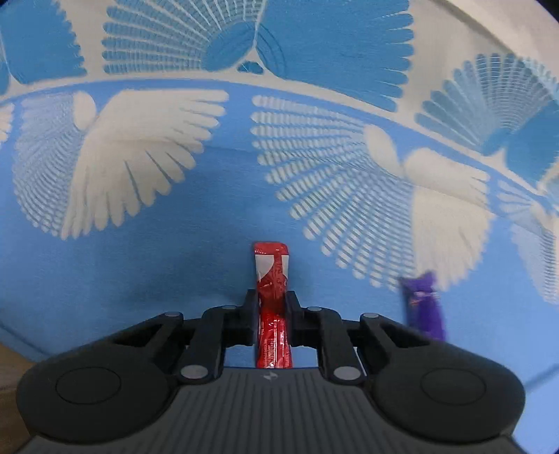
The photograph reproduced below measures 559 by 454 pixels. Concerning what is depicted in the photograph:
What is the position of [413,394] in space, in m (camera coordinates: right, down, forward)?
(0.033, 0.038, 0.046)

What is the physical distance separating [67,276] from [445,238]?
1.060 feet

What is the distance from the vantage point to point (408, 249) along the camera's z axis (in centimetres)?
19.0

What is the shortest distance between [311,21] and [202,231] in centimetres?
18.1

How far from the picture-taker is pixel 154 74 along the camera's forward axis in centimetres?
19.0

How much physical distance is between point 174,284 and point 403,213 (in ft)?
0.61

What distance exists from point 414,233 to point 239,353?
0.16 m

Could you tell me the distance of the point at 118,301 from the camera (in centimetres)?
15.7

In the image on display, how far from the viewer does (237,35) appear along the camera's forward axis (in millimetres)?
162

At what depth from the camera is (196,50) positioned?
0.17 meters

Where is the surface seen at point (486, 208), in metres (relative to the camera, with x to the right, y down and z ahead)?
(0.237, -0.028, 0.213)

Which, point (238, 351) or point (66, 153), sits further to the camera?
point (66, 153)

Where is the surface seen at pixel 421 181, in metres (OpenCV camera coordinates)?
(0.138, -0.048, 0.208)

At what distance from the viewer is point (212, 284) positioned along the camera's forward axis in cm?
16.9

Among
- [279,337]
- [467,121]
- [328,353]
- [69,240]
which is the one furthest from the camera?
[467,121]

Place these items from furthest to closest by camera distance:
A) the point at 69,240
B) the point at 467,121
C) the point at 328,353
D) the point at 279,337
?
the point at 467,121, the point at 69,240, the point at 279,337, the point at 328,353

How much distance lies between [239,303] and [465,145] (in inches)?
11.09

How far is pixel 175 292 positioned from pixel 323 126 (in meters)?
0.17

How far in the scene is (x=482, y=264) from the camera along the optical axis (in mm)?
195

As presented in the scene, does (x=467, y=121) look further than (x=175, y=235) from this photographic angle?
Yes

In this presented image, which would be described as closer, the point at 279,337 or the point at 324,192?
the point at 279,337

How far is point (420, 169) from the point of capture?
8.32 inches

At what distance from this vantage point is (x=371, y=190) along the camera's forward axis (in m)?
0.20
